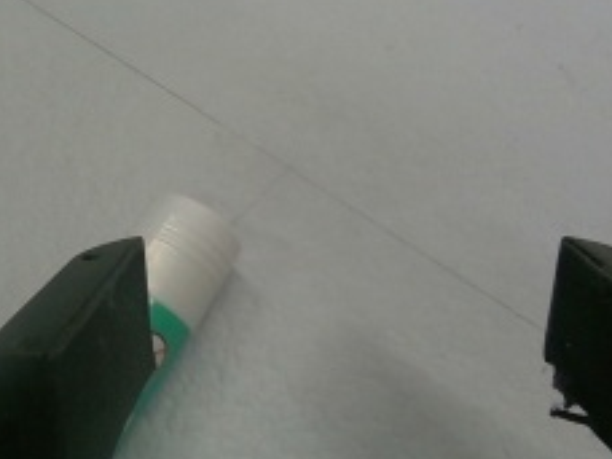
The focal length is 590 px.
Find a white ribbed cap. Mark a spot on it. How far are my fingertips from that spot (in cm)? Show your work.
Where the fingertips would meet: at (343, 275), depth ≈ 11.2 cm
White ribbed cap: at (189, 234), depth ≈ 13.7 cm
Forward = object depth − fingertip depth = 13.7 − 11.2 = 2.5 cm
Right of the fingertips ≈ -3.4 cm
Down from the fingertips ≈ -0.8 cm
Total distance = √(forward² + right² + down²) = √(2.5² + (-3.4)² + (-0.8)²) = 4.3 cm
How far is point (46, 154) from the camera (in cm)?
18.1
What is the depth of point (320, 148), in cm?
18.0
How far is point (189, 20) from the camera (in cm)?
21.0
